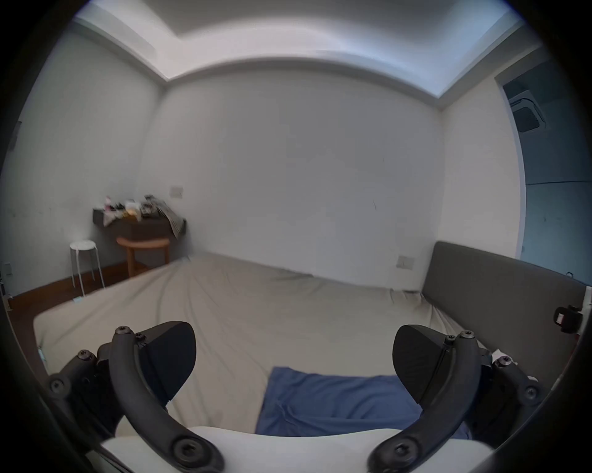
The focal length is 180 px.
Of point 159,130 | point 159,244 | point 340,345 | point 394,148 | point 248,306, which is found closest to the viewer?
point 340,345

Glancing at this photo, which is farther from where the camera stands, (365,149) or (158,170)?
(158,170)

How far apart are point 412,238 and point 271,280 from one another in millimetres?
1190

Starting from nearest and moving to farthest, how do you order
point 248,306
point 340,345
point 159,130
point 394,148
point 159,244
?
point 340,345 < point 248,306 < point 159,244 < point 394,148 < point 159,130

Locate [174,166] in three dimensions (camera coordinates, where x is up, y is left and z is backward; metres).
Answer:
(0.721, 1.237, -1.413)

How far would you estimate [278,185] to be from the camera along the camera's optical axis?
1.346 metres

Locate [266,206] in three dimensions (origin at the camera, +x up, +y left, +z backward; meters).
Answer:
(0.251, 0.238, -1.374)

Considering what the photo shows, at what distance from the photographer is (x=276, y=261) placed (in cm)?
141.5

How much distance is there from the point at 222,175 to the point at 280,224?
0.674 meters

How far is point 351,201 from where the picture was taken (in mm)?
1306

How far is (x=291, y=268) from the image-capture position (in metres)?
1.409

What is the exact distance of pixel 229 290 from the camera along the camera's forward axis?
2.941 ft

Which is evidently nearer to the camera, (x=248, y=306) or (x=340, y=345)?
(x=340, y=345)

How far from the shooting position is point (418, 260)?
1290mm

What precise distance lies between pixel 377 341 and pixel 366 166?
1223 mm

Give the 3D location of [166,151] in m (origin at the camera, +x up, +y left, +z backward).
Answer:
(0.935, 1.398, -1.402)

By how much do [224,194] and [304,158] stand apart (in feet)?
2.418

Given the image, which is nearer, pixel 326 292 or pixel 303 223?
pixel 326 292

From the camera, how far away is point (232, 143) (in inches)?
52.73

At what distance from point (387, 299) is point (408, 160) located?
1.157 m

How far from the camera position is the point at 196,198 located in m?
1.424

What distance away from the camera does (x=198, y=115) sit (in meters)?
1.331

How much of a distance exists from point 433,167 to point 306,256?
141.2 cm
